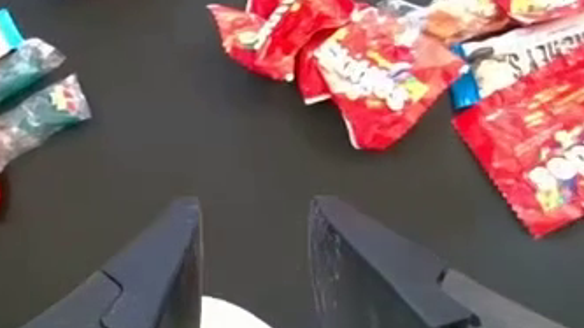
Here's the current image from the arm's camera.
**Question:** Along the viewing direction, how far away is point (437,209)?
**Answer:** 12.2 inches.

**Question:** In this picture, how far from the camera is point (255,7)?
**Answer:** 13.2 inches.

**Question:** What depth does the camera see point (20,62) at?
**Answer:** 13.6 inches.

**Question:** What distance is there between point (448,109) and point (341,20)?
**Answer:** 3.0 inches.

